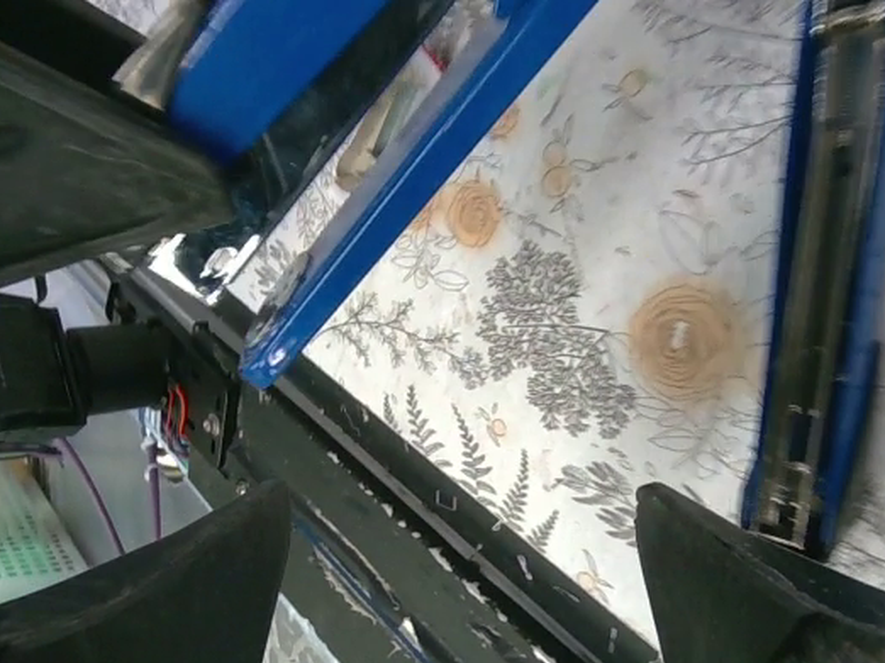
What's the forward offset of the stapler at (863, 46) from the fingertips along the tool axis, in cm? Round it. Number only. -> 8
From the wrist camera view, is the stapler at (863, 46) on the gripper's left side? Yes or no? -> no
